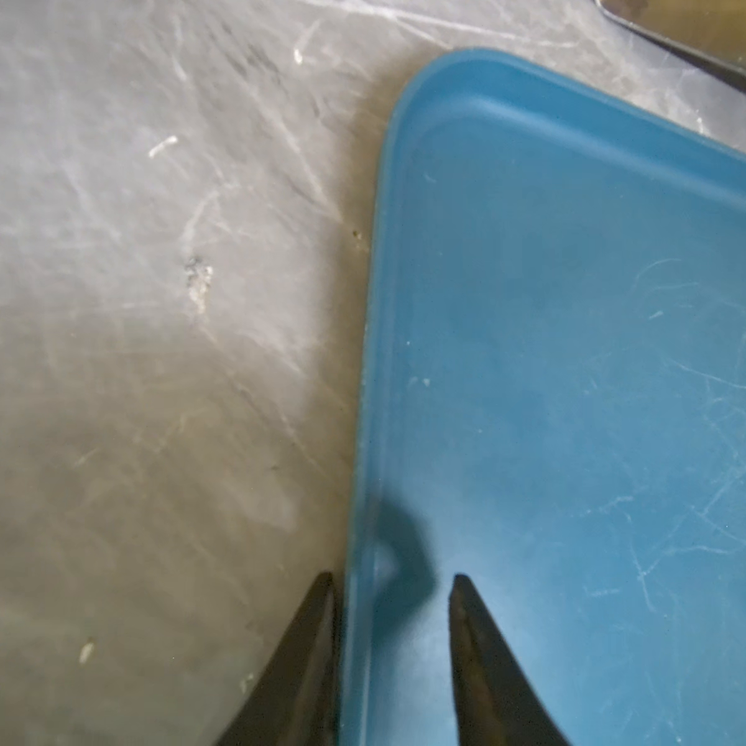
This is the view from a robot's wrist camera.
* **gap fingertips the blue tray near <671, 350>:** 5 in
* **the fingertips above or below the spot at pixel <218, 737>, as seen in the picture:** above
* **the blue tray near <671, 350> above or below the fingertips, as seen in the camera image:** above
